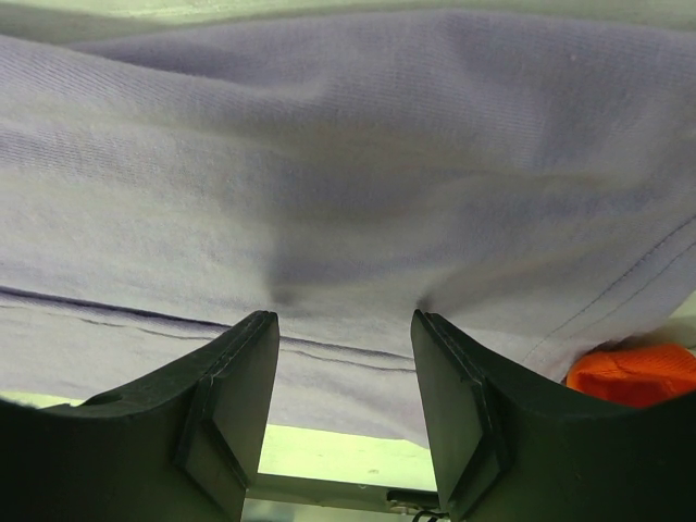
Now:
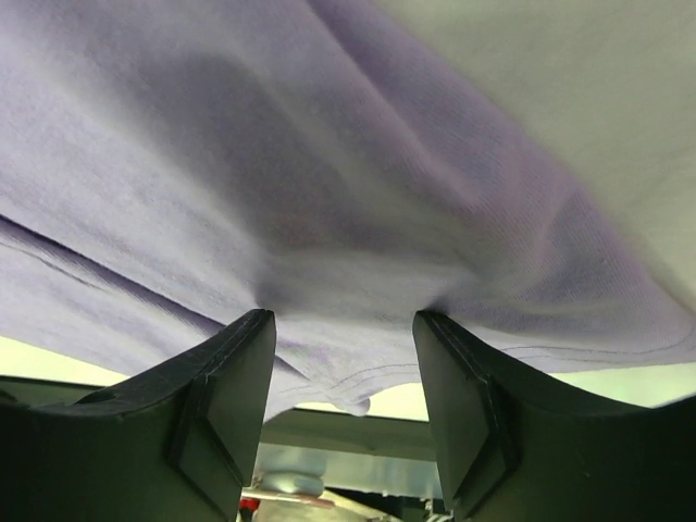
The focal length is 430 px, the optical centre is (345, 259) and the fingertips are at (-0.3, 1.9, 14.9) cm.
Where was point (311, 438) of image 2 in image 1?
[276, 494]
